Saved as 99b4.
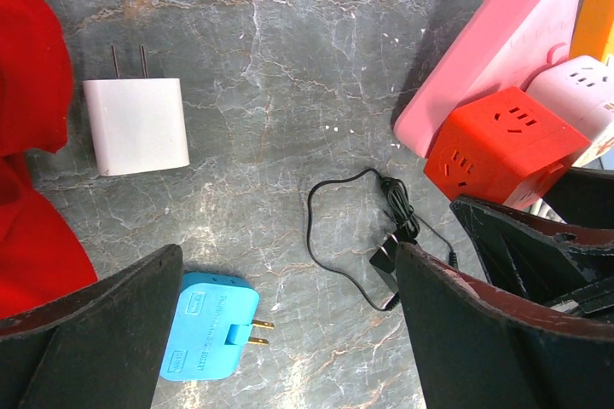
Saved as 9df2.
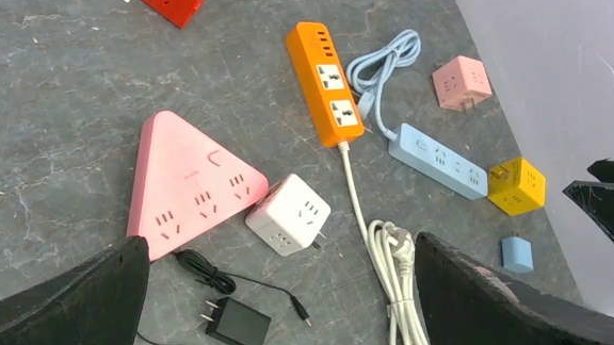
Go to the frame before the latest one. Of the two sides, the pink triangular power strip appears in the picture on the right.
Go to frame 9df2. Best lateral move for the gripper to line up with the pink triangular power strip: left.
